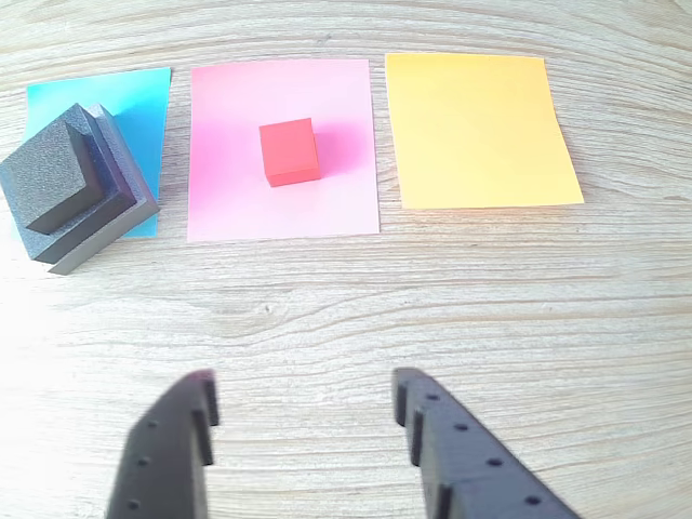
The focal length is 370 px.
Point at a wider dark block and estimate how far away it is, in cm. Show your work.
Position in the image: (49, 172)
Edges: (25, 143), (74, 216)
Apparent size = sqrt((74 - 25)^2 + (216 - 143)^2) = 88 px
Actual size: about 7.1 cm
Distance = focal length * actual size / apparent size = 370 * 7.1 / 88 = 29.9 cm
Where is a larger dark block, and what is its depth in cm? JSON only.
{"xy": [44, 248], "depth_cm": 29.1}
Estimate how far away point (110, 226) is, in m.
0.313
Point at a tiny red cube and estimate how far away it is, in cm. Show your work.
Position in the image: (289, 150)
Edges: (263, 157), (315, 148)
Apparent size = sqrt((315 - 263)^2 + (157 - 148)^2) = 53 px
Actual size: about 4.5 cm
Distance = focal length * actual size / apparent size = 370 * 4.5 / 53 = 31.4 cm
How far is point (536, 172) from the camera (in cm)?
33.8
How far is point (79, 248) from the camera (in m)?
0.307
